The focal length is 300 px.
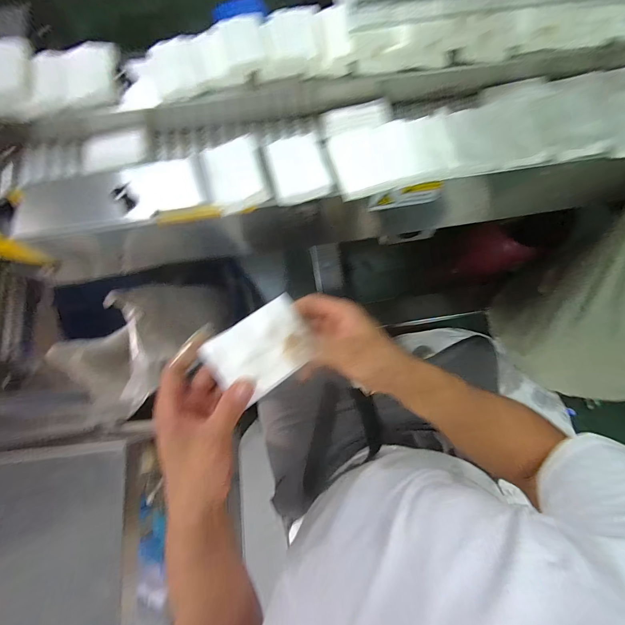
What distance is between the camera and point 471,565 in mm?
210

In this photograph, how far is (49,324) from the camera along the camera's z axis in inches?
34.32

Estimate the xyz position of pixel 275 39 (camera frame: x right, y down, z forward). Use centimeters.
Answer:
(-5.7, -41.9, 46.3)

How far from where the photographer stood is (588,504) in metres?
0.25

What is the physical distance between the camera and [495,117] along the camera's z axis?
42.8 cm

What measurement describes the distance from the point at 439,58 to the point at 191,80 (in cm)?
39.4

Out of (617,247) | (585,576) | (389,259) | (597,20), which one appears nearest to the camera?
(585,576)

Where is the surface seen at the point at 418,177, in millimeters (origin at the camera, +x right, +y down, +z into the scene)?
(148, -189, 421)

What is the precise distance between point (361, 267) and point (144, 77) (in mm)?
1143

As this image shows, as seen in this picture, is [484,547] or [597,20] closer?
[484,547]

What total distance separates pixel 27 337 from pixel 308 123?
0.90 meters

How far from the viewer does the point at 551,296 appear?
0.82 meters

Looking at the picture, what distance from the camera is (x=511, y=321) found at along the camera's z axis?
1116 millimetres

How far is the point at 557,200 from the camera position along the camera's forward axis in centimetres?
91.6

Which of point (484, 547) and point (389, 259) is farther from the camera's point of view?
point (389, 259)

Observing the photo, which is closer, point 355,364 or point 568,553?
point 568,553

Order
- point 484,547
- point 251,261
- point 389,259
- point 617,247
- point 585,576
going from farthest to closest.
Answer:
1. point 389,259
2. point 251,261
3. point 617,247
4. point 484,547
5. point 585,576

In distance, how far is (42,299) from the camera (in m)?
0.85

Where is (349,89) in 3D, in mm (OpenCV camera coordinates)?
(68, -413, 560)

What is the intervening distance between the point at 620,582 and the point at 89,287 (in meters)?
1.26

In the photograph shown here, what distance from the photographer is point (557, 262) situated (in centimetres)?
100.2

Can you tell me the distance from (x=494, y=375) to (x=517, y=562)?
62.0 cm

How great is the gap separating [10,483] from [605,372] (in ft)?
4.64
